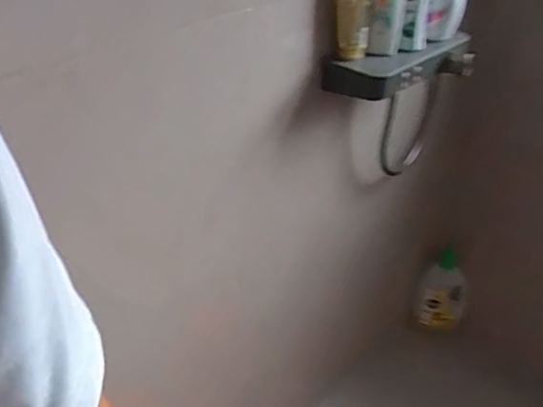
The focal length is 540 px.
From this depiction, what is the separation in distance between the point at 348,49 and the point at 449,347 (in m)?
1.119

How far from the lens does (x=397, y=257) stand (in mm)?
1631

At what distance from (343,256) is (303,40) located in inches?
24.21

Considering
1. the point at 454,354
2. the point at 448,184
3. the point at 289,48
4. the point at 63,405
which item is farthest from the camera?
the point at 454,354

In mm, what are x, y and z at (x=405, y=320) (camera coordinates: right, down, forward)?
(441, 386, 1749)

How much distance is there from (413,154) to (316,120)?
0.379m

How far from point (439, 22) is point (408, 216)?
0.651 m

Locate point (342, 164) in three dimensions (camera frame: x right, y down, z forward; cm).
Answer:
(14.6, -7.9, 108.8)

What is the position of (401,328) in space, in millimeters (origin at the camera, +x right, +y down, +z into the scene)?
(424, 407, 1730)

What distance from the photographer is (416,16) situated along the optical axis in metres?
0.991

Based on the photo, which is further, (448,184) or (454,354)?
(454,354)

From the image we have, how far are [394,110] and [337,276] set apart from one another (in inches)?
20.90

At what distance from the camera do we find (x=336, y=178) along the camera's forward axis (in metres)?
1.115

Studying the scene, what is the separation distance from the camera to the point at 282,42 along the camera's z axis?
0.928 meters

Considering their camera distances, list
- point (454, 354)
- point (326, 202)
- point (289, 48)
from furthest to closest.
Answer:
1. point (454, 354)
2. point (326, 202)
3. point (289, 48)

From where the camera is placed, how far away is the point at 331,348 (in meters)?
1.603

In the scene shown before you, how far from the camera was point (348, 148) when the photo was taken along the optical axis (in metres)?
1.054

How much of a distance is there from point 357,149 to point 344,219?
237mm

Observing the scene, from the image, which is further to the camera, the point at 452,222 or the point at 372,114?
the point at 452,222

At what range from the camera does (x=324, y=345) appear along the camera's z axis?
1526 mm

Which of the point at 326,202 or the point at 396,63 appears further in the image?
the point at 326,202

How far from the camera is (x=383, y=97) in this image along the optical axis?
96.0 cm

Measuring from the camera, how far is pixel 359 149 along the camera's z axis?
107.7cm
